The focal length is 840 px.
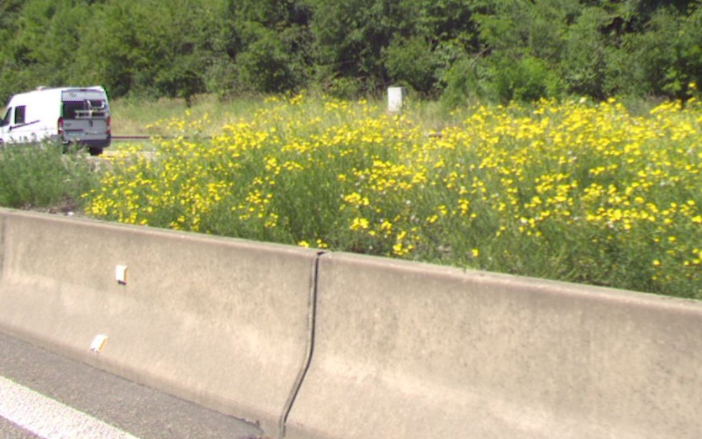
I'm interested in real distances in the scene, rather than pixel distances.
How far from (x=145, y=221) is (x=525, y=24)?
32.8m

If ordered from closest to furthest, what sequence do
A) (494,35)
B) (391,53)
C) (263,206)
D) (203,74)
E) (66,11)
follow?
(263,206) < (494,35) < (391,53) < (203,74) < (66,11)

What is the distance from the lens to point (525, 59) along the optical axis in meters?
36.7

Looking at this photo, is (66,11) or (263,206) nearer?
(263,206)

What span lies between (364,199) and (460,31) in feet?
118

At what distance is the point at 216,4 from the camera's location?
4779cm

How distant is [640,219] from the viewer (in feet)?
10.6

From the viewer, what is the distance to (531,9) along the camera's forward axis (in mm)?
37246

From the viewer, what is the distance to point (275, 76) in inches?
1712

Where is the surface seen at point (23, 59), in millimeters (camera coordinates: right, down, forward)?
(-27649, -13153, 70291)

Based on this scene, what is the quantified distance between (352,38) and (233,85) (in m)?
12.0

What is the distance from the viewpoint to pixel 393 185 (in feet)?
14.8

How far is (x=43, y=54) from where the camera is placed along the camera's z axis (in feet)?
204

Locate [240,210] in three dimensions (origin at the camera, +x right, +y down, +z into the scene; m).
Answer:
(-0.67, -0.05, 5.08)

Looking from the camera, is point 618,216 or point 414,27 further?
point 414,27

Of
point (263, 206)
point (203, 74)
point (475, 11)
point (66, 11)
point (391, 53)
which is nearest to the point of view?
point (263, 206)

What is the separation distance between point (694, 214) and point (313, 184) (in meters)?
2.20

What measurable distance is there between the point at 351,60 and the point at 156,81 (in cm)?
1501

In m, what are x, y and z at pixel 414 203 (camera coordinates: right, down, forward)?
(0.33, -0.09, 4.39)

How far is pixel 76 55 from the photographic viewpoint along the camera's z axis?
5934cm

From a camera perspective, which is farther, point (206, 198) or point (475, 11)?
point (475, 11)

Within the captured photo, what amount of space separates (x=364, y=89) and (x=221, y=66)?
1117 centimetres

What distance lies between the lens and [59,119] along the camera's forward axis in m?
29.3
